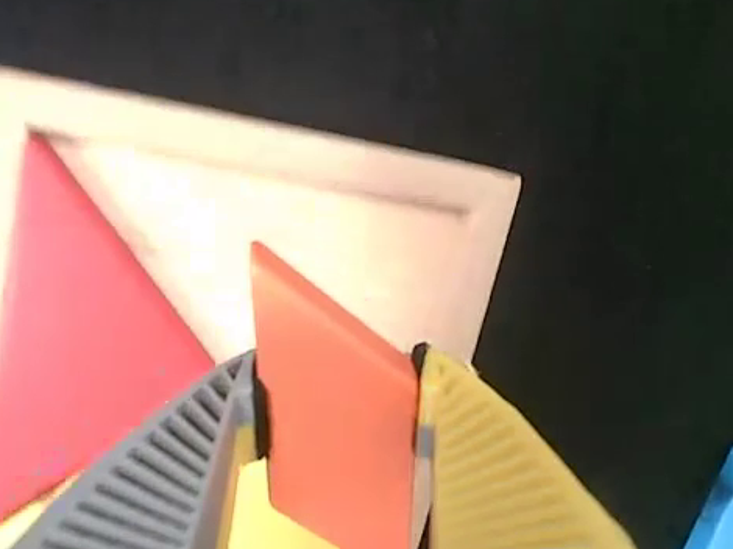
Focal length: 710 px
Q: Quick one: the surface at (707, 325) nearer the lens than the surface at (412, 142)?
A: no
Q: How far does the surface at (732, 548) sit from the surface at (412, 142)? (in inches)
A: about 5.9 inches
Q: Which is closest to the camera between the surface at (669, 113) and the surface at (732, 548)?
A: the surface at (669, 113)
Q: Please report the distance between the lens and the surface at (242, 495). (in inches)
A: about 7.0 inches
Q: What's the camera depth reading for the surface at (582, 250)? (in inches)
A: about 7.3 inches
